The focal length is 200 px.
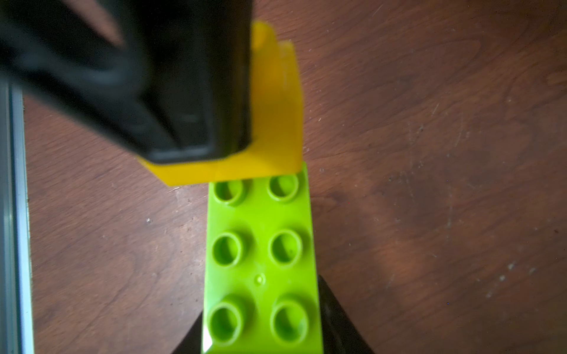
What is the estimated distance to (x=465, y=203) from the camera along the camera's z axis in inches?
4.23

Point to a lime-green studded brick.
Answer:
(260, 260)

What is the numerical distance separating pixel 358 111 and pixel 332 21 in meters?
0.07

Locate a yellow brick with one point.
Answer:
(275, 107)

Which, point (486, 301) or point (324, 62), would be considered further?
point (324, 62)

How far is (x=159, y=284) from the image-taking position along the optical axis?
0.12 meters

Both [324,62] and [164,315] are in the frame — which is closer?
[164,315]

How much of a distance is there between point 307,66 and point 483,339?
0.17 meters

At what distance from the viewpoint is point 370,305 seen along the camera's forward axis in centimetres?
10.1

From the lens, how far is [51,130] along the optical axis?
0.16 m

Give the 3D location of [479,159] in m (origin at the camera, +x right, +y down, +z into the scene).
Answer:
(0.116, -0.007, 0.112)

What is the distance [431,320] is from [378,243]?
39 mm

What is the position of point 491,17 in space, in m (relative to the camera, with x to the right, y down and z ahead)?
(0.147, -0.098, 0.134)

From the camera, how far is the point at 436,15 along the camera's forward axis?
14.0 centimetres

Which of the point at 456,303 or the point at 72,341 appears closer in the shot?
the point at 456,303

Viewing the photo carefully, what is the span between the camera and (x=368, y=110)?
5.03 inches

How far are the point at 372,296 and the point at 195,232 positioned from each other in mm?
105

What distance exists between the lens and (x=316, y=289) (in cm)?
6.1

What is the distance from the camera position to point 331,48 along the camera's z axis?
0.14m
